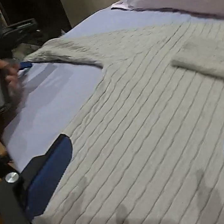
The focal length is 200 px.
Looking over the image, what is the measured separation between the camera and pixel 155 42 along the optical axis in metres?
0.349

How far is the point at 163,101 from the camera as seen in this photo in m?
0.253

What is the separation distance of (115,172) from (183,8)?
392 millimetres

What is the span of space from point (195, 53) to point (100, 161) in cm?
22.1

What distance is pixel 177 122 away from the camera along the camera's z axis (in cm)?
22.4

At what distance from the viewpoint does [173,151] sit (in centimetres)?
20.3

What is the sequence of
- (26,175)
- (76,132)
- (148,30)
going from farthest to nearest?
(148,30) > (76,132) > (26,175)

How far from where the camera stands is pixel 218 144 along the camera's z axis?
0.606ft

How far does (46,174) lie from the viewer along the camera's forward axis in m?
0.089

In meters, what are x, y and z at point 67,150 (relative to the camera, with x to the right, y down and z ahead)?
(-0.027, 0.023, 0.112)

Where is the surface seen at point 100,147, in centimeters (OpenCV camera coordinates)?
(-1.5, 4.4, 24.1)

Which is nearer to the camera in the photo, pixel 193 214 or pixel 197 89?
pixel 193 214

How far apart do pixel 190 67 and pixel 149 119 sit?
4.23 inches

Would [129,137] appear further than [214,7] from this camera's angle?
No

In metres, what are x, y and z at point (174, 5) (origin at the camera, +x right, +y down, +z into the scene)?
(0.145, -0.259, 0.403)

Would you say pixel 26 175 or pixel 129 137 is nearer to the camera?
pixel 26 175

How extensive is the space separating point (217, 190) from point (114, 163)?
0.377 feet

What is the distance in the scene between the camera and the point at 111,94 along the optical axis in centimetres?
29.7

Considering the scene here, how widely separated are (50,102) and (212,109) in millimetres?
273

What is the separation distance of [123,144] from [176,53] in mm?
183

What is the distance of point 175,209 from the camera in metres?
0.159

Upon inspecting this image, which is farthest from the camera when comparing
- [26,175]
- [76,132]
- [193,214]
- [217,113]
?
[76,132]

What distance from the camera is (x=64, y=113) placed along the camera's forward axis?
1.026 feet
